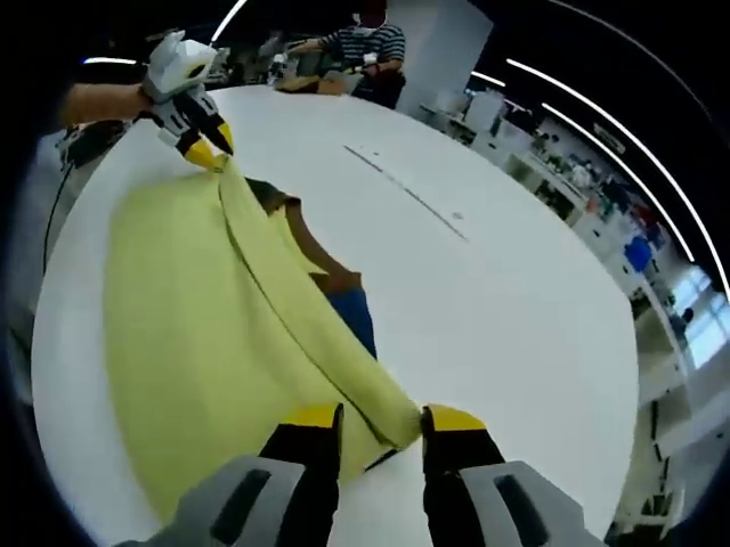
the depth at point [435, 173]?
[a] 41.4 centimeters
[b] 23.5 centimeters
[a] 41.4 centimeters
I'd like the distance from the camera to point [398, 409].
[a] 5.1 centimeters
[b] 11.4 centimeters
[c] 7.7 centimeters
[b] 11.4 centimeters
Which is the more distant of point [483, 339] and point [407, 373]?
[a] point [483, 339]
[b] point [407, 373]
[a] point [483, 339]
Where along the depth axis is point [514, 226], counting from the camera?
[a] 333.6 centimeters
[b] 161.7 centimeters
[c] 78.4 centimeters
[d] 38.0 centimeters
[d] 38.0 centimeters
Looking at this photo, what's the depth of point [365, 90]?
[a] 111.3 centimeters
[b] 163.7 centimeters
[a] 111.3 centimeters
